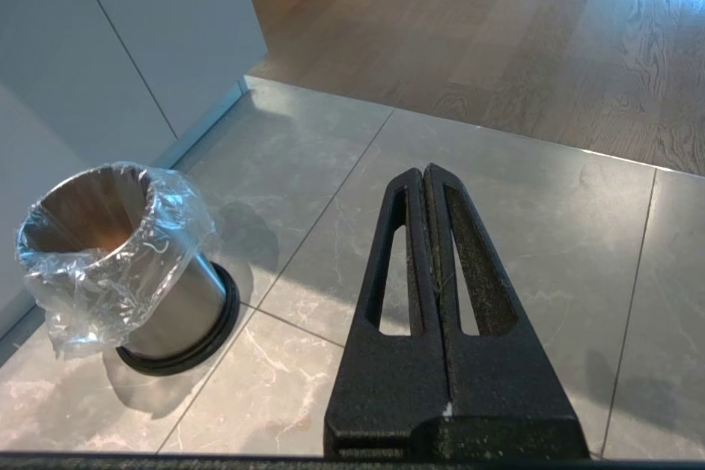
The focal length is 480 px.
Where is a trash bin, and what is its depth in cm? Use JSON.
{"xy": [129, 287], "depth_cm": 59.5}
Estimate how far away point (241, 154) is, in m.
1.076
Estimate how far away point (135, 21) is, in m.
0.840
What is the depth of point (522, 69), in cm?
117.8
